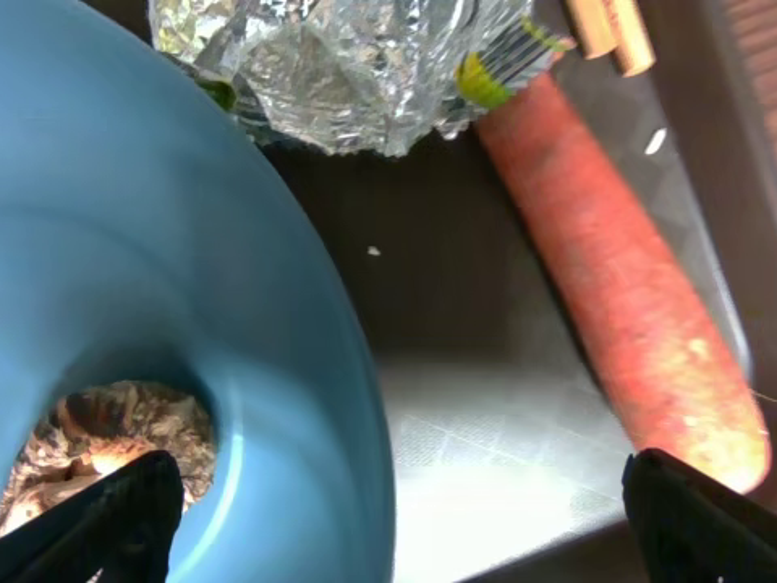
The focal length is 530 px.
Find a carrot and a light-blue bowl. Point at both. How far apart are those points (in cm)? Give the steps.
Carrot: pixel (677, 389), depth ≈ 11.3 cm
Light-blue bowl: pixel (104, 253), depth ≈ 13.2 cm
Offset in the image plane ≈ 13.9 cm
Depth offset = 13.2 - 11.3 = 1.9 cm
Distance = √(offset in the image plane² + depth offset²) = √(13.9² + 1.9²) = 14.0 cm
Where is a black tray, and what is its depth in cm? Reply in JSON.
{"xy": [510, 444], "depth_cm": 14.3}
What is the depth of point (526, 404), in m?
0.142
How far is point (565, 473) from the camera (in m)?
0.143
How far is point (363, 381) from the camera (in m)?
0.097
